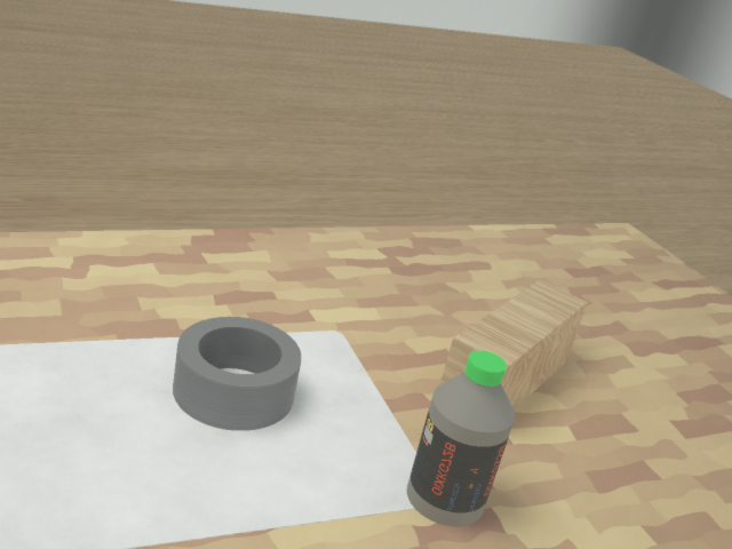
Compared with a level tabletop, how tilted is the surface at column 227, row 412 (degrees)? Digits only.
90
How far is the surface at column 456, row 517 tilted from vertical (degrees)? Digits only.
1
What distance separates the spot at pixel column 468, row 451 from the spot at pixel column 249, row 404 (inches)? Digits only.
7.8
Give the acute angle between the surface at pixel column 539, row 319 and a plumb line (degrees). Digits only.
90
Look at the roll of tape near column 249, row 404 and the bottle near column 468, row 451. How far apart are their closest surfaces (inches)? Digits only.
5.1
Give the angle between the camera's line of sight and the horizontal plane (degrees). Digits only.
27
